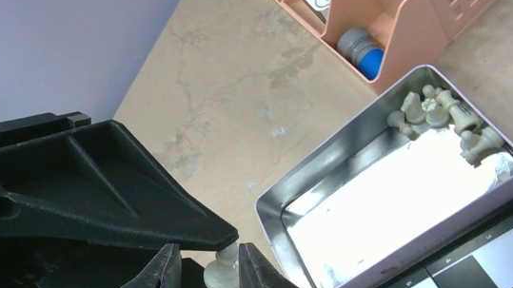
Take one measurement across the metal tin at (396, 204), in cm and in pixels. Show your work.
True size ≈ 12.5 cm
Opposite edges: (337, 132), (433, 250)
Size in the image = √((433 - 337)² + (250 - 132)²) = 152 px
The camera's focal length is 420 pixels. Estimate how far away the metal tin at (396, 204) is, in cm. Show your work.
Distance = focal length × true size / size in the image = 420 × 12.5 / 152 = 34.5 cm
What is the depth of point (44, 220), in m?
0.14
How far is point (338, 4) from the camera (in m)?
0.38
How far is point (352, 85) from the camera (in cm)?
41.2
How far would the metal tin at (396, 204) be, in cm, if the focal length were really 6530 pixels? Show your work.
Distance = focal length × true size / size in the image = 6530 × 12.5 / 152 = 537.0 cm
